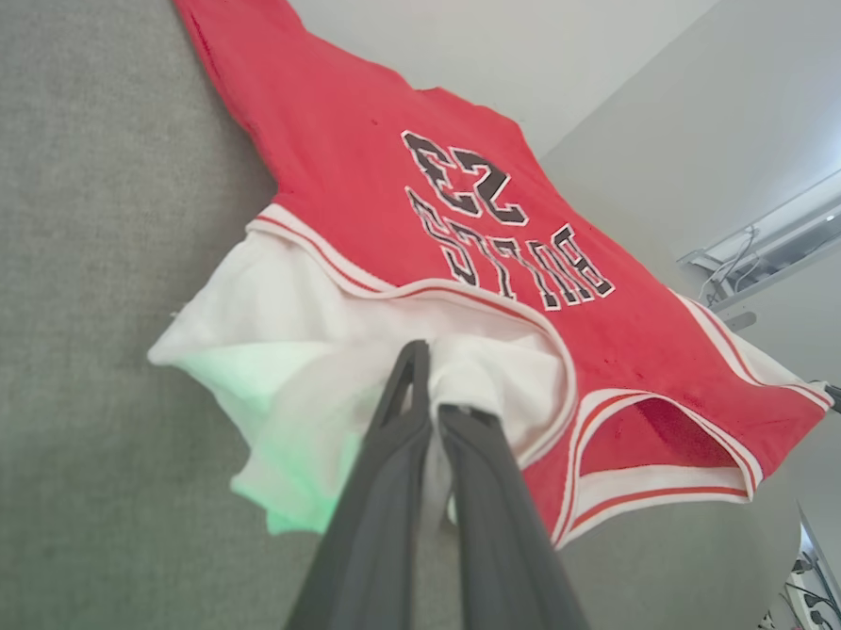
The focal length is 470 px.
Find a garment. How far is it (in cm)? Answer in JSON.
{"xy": [419, 207], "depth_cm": 27.4}
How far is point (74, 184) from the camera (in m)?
0.169
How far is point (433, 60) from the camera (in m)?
0.584
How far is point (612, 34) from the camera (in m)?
0.638
